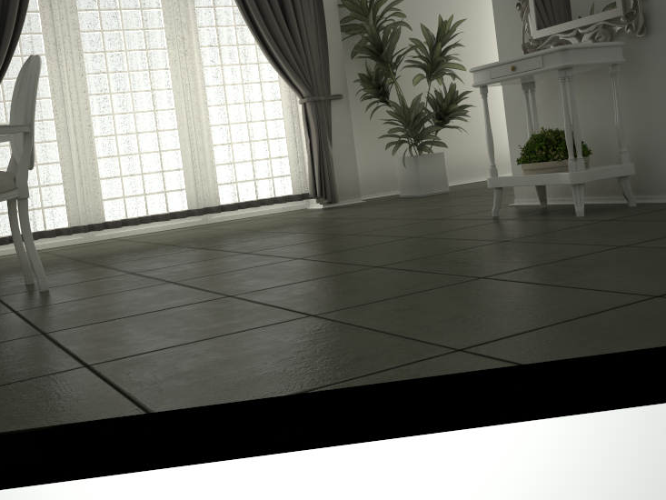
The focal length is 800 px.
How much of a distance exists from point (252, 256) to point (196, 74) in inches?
119

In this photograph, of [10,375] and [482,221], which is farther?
[482,221]

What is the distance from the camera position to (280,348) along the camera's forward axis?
184 centimetres

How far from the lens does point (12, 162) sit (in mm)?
3691

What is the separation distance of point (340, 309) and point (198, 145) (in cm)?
445

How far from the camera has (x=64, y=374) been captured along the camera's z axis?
1835 millimetres

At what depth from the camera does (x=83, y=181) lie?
5.91 meters

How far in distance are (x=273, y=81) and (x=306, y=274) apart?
3946 millimetres

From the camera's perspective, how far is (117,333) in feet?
7.43

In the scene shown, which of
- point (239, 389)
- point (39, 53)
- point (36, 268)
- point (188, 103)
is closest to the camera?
point (239, 389)

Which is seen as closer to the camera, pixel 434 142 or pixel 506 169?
pixel 434 142

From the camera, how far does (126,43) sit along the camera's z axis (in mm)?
6040

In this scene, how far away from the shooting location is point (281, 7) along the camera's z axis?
21.7ft

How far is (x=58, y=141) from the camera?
19.0ft

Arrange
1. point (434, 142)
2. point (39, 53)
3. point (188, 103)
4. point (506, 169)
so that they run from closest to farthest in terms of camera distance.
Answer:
point (39, 53), point (188, 103), point (434, 142), point (506, 169)

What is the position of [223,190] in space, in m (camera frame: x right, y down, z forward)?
(-0.90, -0.49, 6.51)

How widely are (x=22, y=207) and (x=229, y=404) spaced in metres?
2.02

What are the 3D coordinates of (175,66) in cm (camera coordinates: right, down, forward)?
(-126, -147, 629)

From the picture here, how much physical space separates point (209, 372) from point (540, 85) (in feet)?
11.3

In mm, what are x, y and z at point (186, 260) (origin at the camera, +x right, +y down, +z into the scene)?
(-736, 53, 4015)

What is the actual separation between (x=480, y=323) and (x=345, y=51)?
5.92 meters

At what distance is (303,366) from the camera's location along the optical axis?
166 centimetres
